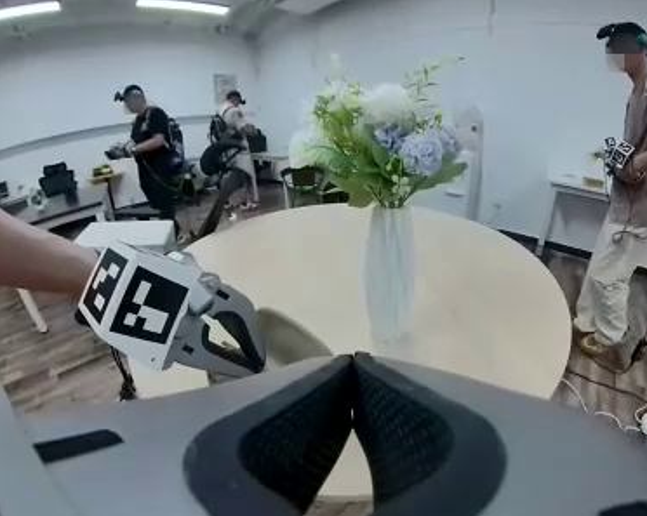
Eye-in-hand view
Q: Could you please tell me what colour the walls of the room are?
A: The walls are white.
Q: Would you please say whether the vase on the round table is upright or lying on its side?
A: The vase is standing upright.
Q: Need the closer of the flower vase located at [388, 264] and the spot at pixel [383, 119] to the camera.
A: The spot at pixel [383, 119] is closer.
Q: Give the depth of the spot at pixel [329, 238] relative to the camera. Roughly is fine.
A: Looks like 0.8 metres.
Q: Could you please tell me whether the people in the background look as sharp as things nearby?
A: No, the people in the background look rather soft and lack fine detail.
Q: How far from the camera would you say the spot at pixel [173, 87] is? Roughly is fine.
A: It's 3.4 metres away.
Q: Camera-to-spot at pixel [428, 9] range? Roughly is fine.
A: It's 1.9 metres away.
